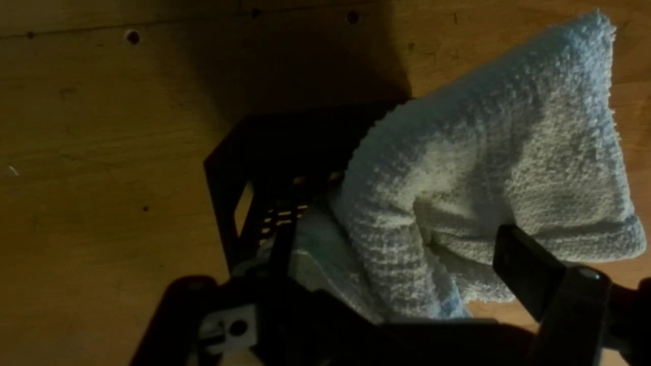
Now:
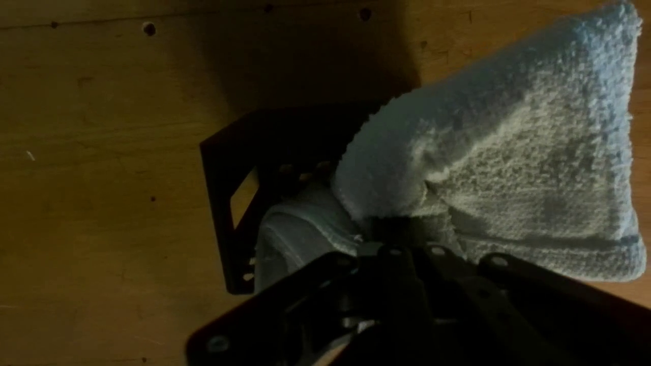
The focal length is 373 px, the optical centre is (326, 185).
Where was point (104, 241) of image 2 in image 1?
[96, 253]
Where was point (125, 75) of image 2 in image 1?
[110, 86]
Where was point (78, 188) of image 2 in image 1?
[65, 201]
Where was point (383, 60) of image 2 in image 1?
[372, 63]
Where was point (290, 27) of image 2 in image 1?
[278, 32]
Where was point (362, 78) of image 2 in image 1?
[352, 81]
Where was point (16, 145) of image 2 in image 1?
out of view
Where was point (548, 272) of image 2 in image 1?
on the gripper
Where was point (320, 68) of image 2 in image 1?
[310, 72]
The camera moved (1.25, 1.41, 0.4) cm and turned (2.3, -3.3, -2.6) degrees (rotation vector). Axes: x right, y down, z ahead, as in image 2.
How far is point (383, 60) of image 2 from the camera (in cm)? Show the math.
Same point in image 1: (372, 63)
Lens distortion: small
Corrected for the turn = (372, 63) rotated by (-2.3, 3.3, 2.6) degrees = (398, 81)
Shift in y = 81 − 60 = 21 px
Pixels from centre = 81 − 185 = -104 px
Depth = (focal length × move down − pixels from centre × move ahead) / shift = (373 × 1.41 − (-104) × 0.4) / 21 = (525.93 − (-41.6)) / 21 = 567.53 / 21 = 27.0 cm
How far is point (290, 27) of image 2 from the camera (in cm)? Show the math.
Same point in image 1: (278, 32)
Lens distortion: small
Corrected for the turn = (278, 32) rotated by (-2.3, 3.3, 2.6) degrees = (307, 48)
Shift in y = 48 − 27 = 21 px
Pixels from centre = 48 − 185 = -137 px
Depth = (focal length × move down − pixels from centre × move ahead) / shift = (373 × 1.41 − (-137) × 0.4) / 21 = (525.93 − (-54.8)) / 21 = 580.73 / 21 = 27.7 cm
